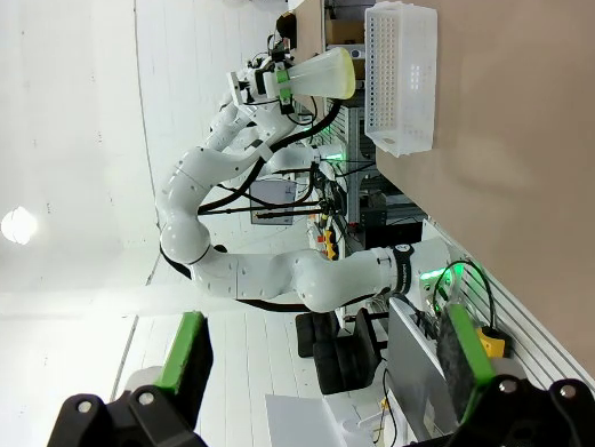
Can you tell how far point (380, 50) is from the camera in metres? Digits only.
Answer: 0.86
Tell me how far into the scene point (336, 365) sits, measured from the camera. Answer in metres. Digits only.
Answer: 2.83
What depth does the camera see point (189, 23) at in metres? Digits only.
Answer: 4.13
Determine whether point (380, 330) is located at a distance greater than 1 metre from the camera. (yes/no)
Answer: yes
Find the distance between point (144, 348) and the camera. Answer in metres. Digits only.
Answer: 3.42
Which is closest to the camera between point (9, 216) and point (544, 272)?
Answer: point (544, 272)
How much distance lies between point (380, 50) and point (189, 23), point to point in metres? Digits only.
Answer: 4.00
